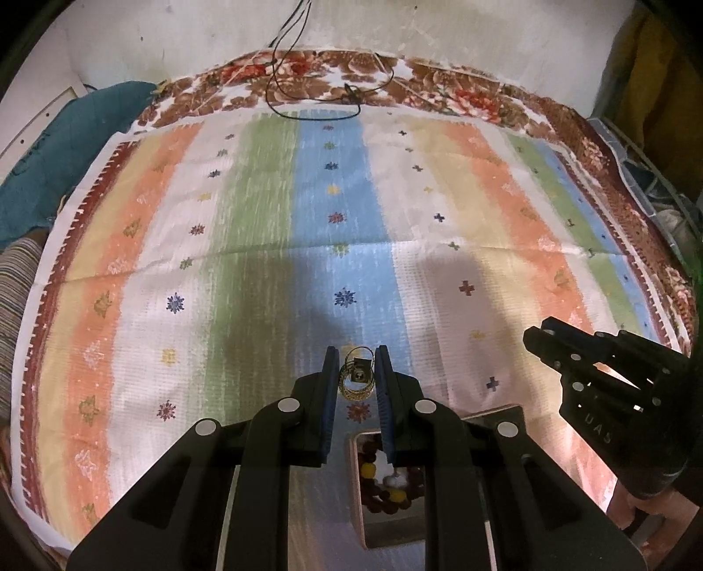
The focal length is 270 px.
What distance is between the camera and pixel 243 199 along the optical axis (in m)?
0.34

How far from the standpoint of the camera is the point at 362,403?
9.21 inches

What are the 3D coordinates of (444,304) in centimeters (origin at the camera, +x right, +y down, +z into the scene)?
(9.9, 1.6, 29.0)

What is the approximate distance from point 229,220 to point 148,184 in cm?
22.7

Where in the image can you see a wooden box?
(357, 483)

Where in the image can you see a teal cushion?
[66,145]

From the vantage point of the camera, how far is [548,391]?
0.801 feet

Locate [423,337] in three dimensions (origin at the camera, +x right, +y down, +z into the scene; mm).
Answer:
(70, 49, 269)

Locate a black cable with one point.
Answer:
(308, 101)

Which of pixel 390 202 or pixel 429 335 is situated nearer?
pixel 429 335

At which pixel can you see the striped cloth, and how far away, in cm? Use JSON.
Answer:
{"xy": [246, 220], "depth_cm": 32.4}

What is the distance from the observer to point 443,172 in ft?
1.36

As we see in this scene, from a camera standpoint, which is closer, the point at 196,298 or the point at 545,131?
the point at 196,298

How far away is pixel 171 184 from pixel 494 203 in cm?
54.2

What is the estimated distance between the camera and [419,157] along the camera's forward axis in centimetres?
43.2

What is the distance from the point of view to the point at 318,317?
10.70 inches

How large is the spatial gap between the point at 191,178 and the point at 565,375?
0.51m

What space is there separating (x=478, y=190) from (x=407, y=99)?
0.37m

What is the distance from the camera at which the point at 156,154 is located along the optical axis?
0.39 metres

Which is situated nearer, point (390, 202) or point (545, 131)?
point (390, 202)

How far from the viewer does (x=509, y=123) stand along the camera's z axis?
592mm
